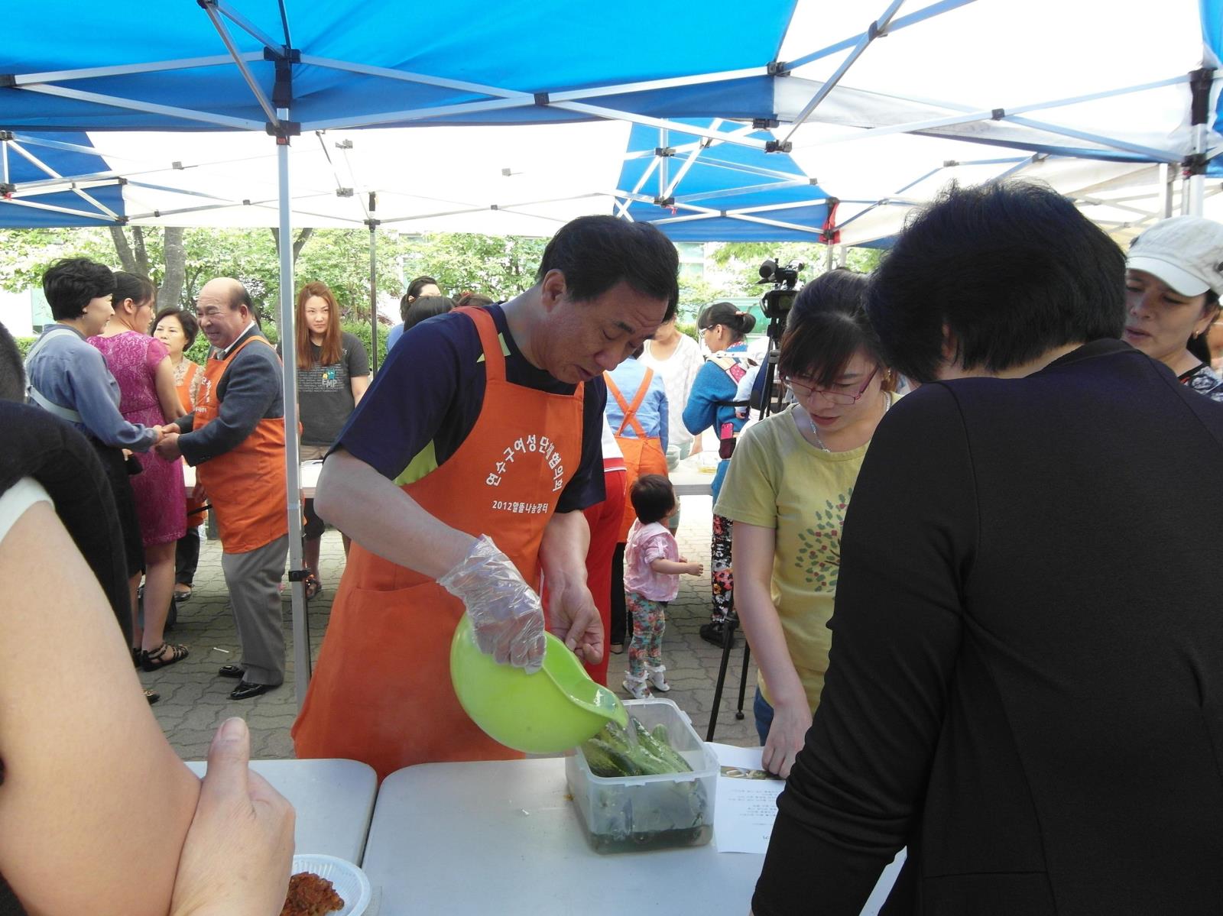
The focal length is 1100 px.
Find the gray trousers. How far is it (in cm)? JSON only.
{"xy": [258, 609], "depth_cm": 410.5}
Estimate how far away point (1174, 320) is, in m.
2.49
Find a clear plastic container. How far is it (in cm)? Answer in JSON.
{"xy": [650, 794], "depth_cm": 165.3}
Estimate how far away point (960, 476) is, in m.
1.13
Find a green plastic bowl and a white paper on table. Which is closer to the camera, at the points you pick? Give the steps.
Green plastic bowl: at (531, 696), depth ≈ 162.3 cm
White paper on table: at (744, 800), depth ≈ 180.0 cm
Compare the depths: 162.3 < 180.0
Closer: green plastic bowl
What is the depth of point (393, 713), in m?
2.03
